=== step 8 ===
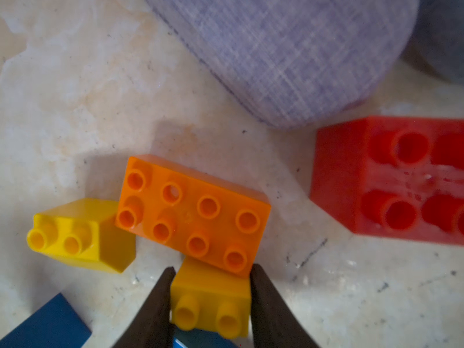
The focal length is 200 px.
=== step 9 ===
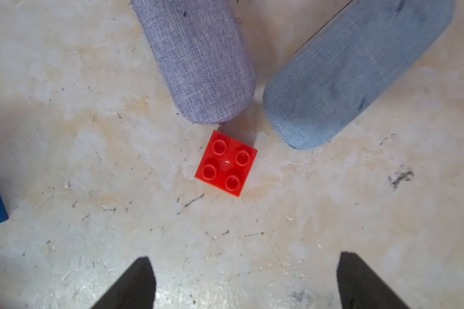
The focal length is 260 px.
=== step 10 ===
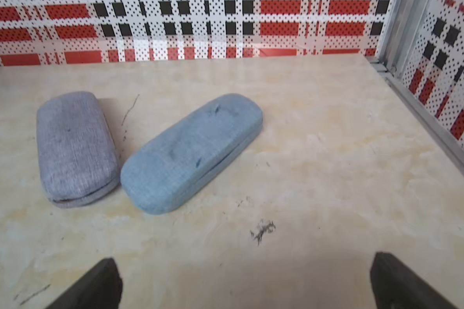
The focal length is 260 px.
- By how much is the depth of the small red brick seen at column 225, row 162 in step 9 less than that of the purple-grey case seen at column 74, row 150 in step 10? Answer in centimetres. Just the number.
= 6.7
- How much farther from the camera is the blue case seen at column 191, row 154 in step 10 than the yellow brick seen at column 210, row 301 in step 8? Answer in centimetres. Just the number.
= 16.9
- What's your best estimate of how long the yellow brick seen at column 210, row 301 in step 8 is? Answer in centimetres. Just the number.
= 3.1
